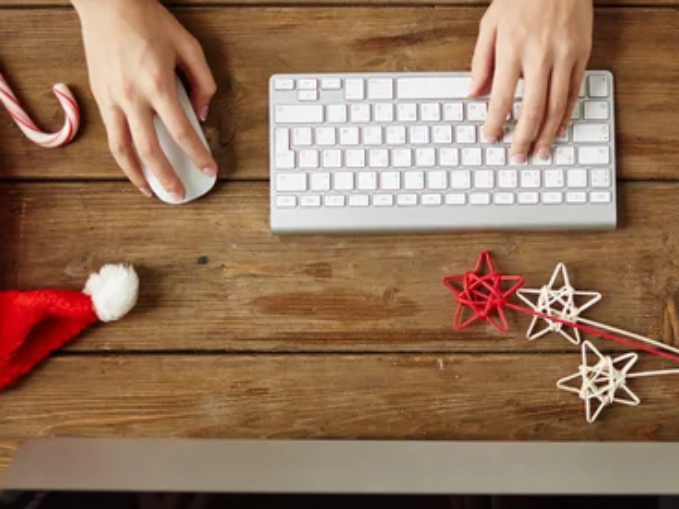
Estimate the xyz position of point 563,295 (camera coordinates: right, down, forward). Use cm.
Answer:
(20, 4, 73)

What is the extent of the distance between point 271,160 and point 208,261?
4.3 inches

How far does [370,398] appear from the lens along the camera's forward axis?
2.41ft

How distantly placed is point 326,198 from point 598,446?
1.02 ft

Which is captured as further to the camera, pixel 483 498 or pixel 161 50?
pixel 161 50

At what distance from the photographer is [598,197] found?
71cm

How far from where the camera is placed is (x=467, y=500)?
515mm

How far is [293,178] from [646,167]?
32cm

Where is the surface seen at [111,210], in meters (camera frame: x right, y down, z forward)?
(-0.20, -0.04, 0.76)

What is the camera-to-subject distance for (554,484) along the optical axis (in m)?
0.52

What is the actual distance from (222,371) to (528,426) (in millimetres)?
276

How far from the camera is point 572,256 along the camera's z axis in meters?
0.74

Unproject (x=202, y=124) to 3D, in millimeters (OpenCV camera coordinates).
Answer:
(-123, -117, 761)

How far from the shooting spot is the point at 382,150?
2.37 ft

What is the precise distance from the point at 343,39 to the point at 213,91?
0.13m

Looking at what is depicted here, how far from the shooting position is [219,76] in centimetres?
77

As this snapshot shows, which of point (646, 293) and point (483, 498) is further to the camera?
point (646, 293)

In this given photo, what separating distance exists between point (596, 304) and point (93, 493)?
45cm

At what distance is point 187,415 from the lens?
0.74 meters

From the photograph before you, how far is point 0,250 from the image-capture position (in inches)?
30.0

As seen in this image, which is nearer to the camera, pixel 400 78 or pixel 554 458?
pixel 554 458
